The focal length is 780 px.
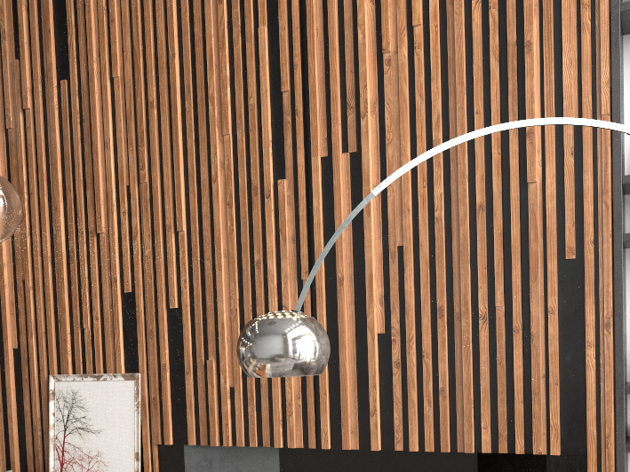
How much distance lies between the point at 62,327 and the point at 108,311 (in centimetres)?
38

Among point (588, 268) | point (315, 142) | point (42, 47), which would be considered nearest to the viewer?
point (588, 268)

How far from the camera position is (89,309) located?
498 cm

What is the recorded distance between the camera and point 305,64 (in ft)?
14.9

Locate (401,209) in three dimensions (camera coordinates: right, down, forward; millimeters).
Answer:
(451, -130, 4197)

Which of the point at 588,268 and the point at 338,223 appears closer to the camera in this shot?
the point at 588,268

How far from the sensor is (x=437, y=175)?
413 centimetres

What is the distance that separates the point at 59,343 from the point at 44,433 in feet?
2.01

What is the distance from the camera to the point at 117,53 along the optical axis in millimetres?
5040

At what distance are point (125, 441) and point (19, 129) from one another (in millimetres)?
2181

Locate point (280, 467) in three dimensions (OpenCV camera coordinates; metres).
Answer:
(-0.22, 1.47, 4.81)

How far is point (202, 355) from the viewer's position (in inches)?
181

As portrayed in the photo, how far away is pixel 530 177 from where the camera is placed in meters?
3.92

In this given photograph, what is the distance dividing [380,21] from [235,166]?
3.62 ft

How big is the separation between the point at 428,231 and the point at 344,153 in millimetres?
640

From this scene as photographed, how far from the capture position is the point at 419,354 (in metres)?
4.08

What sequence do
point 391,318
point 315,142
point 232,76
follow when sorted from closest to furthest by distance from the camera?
point 391,318, point 315,142, point 232,76

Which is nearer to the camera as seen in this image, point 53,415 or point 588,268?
point 588,268

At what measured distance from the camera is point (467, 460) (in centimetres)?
434

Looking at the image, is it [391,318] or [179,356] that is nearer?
[391,318]

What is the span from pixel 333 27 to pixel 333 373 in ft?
6.09

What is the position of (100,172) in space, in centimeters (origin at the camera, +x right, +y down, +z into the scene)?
(-134, -39, 500)

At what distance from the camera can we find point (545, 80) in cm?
396
